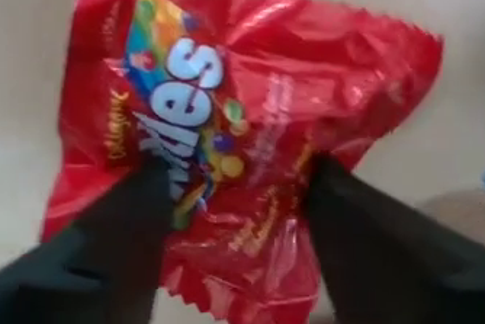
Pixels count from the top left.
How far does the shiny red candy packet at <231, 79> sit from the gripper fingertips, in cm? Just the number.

4.4

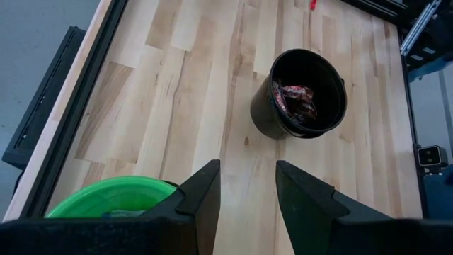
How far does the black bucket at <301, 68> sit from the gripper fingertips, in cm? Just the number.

36.1

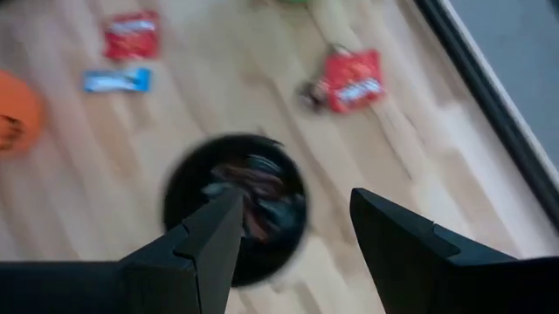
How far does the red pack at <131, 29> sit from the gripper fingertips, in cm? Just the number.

42.2

